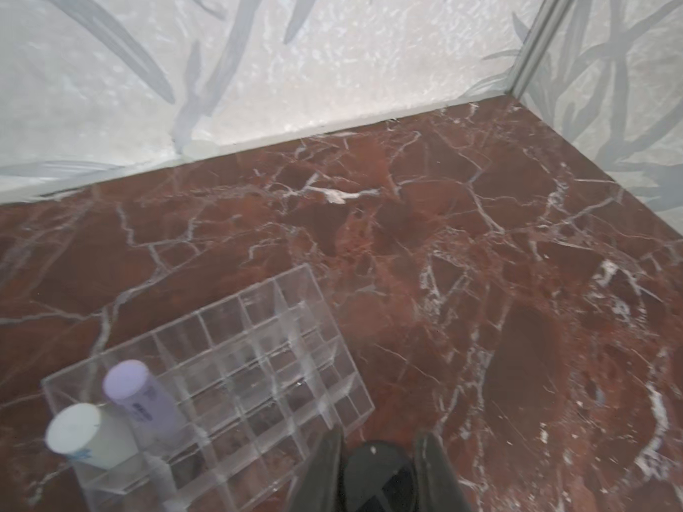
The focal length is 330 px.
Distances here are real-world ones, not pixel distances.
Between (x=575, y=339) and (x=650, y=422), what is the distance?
0.087 m

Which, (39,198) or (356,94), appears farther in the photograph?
(356,94)

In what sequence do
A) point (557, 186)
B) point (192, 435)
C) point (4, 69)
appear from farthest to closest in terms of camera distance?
1. point (557, 186)
2. point (4, 69)
3. point (192, 435)

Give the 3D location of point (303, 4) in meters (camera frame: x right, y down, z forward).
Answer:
(-0.039, -0.255, 0.371)

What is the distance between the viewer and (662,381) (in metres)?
0.299

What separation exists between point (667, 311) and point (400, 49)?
1.523ft

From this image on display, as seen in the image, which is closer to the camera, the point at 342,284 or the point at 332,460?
the point at 332,460

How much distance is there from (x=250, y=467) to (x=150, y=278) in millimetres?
168

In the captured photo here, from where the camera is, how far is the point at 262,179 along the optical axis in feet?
1.263

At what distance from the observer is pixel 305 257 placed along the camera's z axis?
332 mm

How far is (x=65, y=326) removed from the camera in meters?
0.270

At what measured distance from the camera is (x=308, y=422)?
24.2 cm

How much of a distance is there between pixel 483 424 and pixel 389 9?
0.455 meters

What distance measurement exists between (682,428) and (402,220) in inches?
12.74

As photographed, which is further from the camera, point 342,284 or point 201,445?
point 342,284

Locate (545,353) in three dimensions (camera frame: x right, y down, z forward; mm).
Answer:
(198, 88, 302)

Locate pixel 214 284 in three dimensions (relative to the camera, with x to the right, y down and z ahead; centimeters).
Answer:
(-10.8, 2.3, 30.4)

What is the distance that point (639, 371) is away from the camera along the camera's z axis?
0.302 metres

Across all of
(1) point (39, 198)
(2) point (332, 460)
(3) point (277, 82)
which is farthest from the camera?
(3) point (277, 82)

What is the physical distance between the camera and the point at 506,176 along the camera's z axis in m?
0.454

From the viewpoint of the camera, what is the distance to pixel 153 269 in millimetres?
305

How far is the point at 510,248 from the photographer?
37.5 centimetres

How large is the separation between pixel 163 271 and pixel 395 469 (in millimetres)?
282
